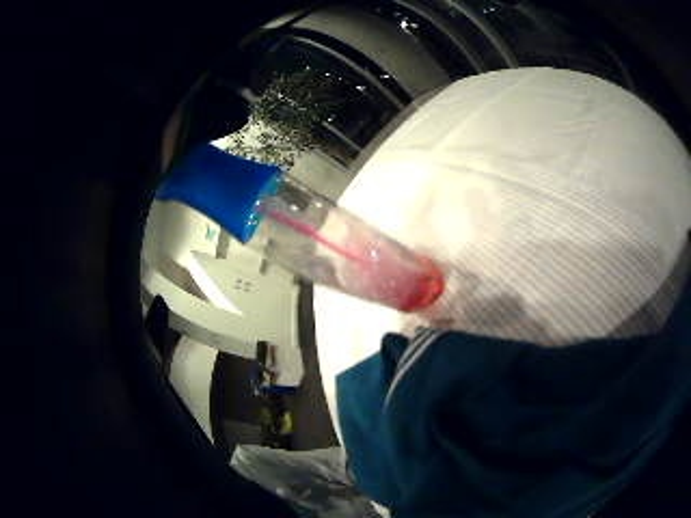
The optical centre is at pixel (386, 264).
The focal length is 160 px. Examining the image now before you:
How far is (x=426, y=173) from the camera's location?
199 mm

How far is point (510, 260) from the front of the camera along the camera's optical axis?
98 millimetres

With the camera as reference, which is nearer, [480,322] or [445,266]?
[480,322]

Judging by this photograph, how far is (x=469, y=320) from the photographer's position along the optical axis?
0.104 metres

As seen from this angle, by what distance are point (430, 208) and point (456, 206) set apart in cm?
3.3

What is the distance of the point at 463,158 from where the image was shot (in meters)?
0.160

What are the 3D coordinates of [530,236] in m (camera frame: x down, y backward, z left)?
(-0.021, -0.092, -0.104)

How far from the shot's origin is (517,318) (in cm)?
8.1

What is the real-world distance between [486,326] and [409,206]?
16.5 centimetres

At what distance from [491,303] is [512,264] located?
0.103ft

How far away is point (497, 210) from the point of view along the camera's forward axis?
4.63 inches

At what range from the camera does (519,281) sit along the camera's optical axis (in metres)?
0.088

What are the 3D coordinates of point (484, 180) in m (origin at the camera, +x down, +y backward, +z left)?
(-0.083, -0.133, -0.096)

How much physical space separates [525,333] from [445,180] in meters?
0.171

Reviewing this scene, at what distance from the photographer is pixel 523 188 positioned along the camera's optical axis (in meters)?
0.103

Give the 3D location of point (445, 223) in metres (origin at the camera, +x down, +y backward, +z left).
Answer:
(-0.041, -0.154, -0.059)

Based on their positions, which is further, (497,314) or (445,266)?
(445,266)

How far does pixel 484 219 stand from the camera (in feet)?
0.409

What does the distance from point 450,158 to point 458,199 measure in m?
0.073

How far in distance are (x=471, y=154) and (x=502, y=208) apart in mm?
89
